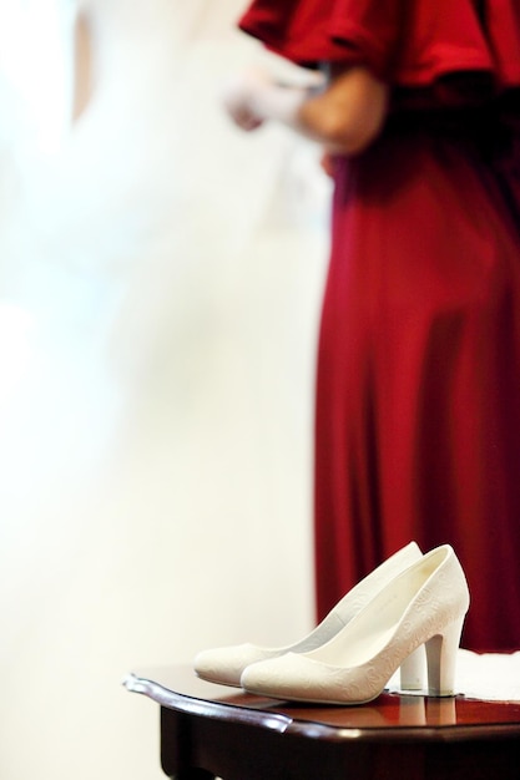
Please estimate the real-world length of the pair of white shoes @ (364, 637), taking its longest visible dimension. [m] Reply in plain English.

Roughly 0.26 m at its longest.

Please estimate the real-world length of the shoe heel @ (443, 659), taking its longest visible dimension. [m] Reply in plain English.

Roughly 0.07 m at its longest.

How far away does the pair of white shoes @ (364, 637) sit from the point where this was shot, in m? Reply in plain English.

The pair of white shoes @ (364, 637) sits about 1.57 m away.

